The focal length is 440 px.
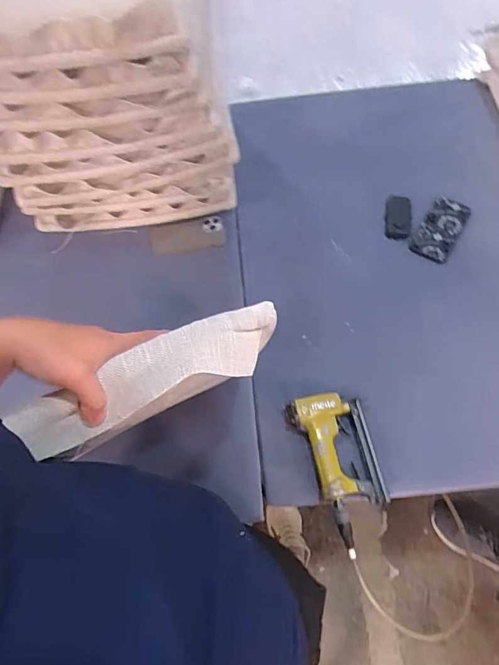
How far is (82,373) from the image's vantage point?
41.5 cm

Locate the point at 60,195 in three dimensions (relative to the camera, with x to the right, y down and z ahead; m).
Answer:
(-0.376, -0.273, 0.880)

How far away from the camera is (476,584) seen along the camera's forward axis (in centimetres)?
136.4

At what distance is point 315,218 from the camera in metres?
1.050

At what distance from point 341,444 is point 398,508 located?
2.800 feet

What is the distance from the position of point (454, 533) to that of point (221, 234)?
1.190 metres

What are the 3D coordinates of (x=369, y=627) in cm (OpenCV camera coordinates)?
(36.9, 90.9, 136.3)

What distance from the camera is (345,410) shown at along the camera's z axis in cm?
79.4

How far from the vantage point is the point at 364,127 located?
43.70 inches

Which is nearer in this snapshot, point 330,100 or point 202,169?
point 202,169

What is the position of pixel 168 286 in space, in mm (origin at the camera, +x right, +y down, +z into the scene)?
(-185, -105, 1004)

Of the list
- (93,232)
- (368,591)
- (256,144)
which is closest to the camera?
(93,232)

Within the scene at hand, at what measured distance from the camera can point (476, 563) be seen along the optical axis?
4.531 feet

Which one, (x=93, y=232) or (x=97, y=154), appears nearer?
(x=97, y=154)

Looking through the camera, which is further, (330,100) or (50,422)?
(330,100)

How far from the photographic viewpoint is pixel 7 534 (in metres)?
0.238

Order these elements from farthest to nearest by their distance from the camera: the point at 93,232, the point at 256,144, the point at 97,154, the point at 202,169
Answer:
the point at 256,144, the point at 93,232, the point at 202,169, the point at 97,154

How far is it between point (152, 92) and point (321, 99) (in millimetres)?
618

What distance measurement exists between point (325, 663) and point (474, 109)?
1.633 m

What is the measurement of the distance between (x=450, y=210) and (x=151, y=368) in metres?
0.858

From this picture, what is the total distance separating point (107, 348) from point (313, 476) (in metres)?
0.473

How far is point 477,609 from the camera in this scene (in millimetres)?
1349

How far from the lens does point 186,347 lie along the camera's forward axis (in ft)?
1.471
